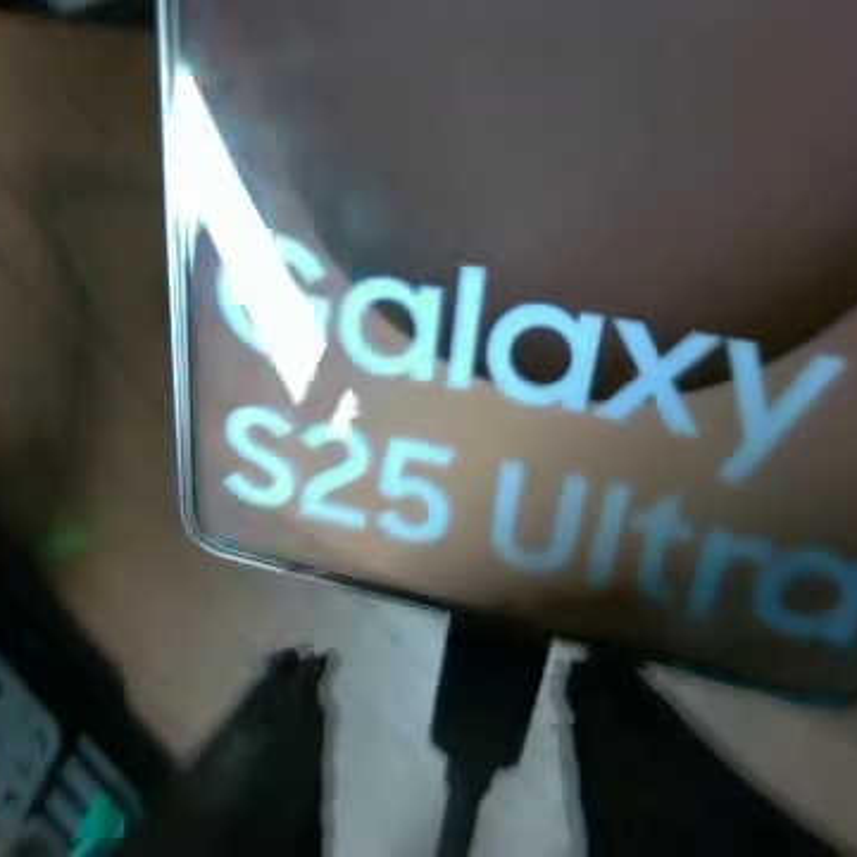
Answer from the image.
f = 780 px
What is the distance that the fingertips are from the phone? I need it in mm. Reply in plain English.
Answer: Around 48 mm, I'd say.
